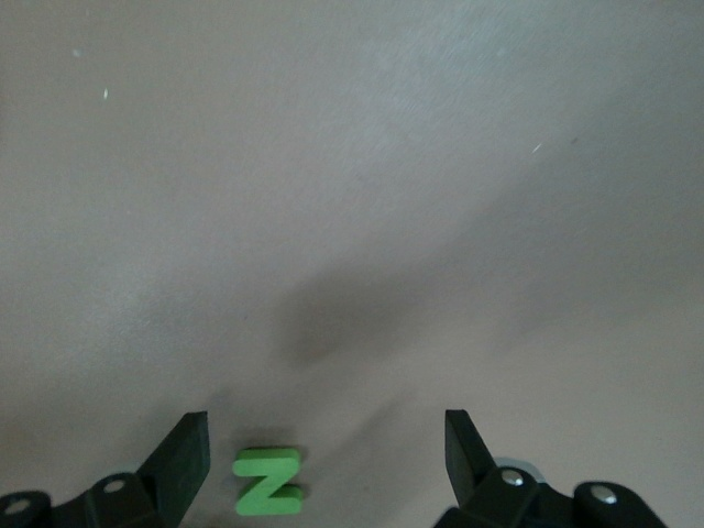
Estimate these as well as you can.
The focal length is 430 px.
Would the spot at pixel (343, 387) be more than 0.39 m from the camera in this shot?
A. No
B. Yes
A.
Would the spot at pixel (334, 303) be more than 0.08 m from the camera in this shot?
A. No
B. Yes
B.
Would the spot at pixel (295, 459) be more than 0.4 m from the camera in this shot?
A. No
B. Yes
A.
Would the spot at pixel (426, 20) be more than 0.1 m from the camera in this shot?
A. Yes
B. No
A.
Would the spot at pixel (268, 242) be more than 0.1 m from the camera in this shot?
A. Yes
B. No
A.
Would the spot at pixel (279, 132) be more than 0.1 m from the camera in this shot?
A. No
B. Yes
B.
